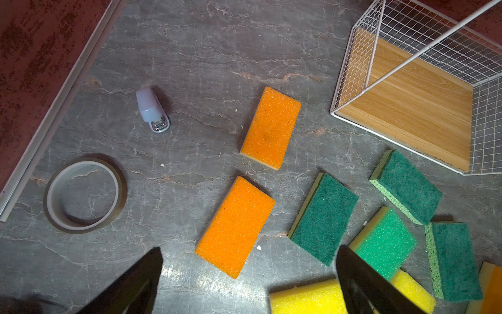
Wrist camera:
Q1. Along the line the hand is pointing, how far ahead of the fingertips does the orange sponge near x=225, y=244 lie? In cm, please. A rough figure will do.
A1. 11

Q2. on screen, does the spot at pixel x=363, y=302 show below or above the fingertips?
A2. below

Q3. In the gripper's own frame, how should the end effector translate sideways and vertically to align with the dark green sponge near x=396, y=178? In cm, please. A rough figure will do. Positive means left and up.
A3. -26, -8

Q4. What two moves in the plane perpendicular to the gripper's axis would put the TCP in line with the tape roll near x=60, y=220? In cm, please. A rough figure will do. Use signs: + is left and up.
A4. 24, -8

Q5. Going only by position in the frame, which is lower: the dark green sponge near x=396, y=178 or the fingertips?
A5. the fingertips

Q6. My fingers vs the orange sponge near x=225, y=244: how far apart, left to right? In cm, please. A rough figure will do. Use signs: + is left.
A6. 3

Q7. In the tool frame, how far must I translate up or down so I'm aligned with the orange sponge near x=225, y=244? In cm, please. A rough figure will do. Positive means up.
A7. -13

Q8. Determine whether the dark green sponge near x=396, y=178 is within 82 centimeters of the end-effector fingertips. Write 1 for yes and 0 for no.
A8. 1

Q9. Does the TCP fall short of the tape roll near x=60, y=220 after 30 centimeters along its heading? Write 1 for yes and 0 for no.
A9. 0

